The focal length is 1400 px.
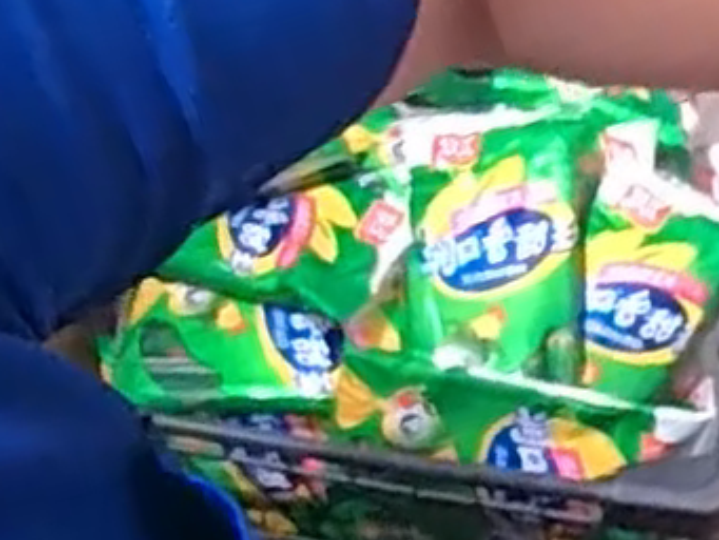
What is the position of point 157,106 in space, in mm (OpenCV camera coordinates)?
(-39, -31, 270)

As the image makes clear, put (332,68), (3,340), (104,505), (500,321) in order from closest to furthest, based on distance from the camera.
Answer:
(3,340) < (104,505) < (332,68) < (500,321)

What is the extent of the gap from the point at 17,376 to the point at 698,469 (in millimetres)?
519

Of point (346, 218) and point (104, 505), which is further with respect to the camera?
point (346, 218)

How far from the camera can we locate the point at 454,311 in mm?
791

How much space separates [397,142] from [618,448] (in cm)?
23.7

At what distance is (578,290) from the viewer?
2.607ft

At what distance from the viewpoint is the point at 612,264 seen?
809mm

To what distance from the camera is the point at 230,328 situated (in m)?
0.817

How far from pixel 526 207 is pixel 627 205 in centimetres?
7.1

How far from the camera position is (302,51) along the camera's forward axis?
307 mm

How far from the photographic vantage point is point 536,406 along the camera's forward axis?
2.413ft

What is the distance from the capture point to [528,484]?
69.7cm

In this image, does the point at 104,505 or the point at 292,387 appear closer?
the point at 104,505

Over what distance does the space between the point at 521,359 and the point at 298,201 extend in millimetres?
167

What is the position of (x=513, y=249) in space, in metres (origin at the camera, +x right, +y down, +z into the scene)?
(0.087, -0.011, 0.791)

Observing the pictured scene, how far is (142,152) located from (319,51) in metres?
0.056

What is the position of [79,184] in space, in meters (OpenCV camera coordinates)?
(-0.052, -0.016, 0.263)

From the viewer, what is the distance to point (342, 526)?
841 millimetres

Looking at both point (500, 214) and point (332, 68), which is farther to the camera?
point (500, 214)

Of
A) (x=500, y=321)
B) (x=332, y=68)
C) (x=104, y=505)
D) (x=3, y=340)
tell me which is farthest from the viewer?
(x=500, y=321)

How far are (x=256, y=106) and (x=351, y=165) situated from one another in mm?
555

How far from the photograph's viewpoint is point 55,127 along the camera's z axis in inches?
9.85
